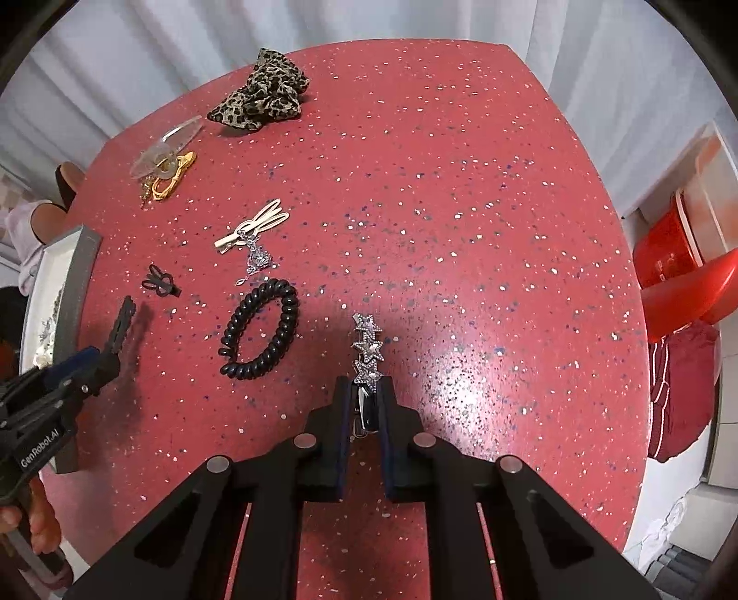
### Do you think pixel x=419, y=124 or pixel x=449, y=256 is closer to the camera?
Pixel x=449, y=256 is closer to the camera.

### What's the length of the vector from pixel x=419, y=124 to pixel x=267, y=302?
It's about 175 mm.

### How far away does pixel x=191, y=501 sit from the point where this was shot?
Roughly 48 mm from the viewpoint.

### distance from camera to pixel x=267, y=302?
163 mm from the camera.

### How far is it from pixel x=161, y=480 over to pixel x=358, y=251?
I get 217 mm.

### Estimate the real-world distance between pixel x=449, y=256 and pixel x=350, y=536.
roughly 170 mm

